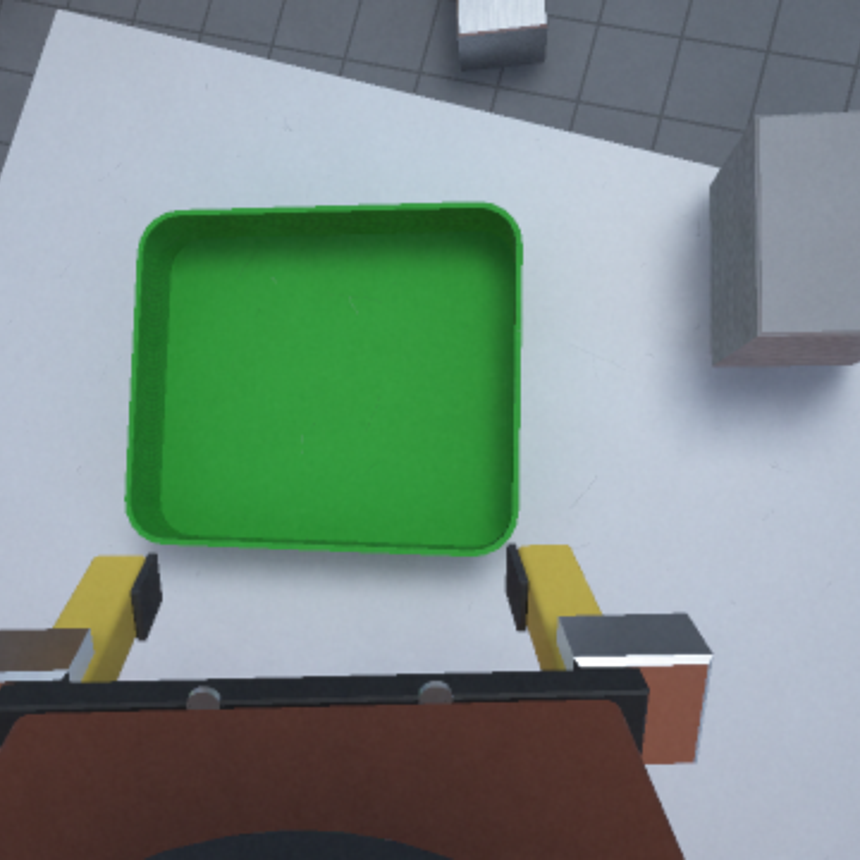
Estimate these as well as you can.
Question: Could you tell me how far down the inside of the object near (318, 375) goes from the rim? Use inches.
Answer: 1.1 inches

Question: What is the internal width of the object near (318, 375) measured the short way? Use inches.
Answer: 4.8 inches

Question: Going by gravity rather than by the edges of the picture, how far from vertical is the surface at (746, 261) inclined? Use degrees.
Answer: 1 deg

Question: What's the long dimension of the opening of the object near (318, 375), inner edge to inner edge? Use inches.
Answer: 5.5 inches

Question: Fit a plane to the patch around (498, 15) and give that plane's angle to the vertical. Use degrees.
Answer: 90 deg

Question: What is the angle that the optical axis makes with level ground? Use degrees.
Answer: 83 deg

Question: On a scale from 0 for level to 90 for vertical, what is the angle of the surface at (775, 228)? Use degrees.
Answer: 0 deg

